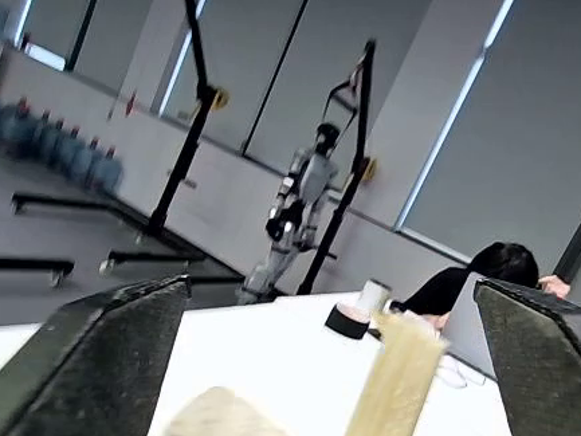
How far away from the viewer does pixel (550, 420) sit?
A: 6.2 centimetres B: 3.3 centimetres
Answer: A
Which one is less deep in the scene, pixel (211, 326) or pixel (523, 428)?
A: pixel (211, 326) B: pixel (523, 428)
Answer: B
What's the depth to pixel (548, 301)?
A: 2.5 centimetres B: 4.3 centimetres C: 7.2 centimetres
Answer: C
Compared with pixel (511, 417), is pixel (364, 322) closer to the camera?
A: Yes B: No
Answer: B
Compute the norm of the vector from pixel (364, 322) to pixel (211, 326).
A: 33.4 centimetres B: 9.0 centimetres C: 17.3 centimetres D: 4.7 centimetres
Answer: A
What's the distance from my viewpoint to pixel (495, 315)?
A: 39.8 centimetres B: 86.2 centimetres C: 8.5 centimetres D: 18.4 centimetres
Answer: C
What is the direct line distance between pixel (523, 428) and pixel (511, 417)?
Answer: 0.7 centimetres
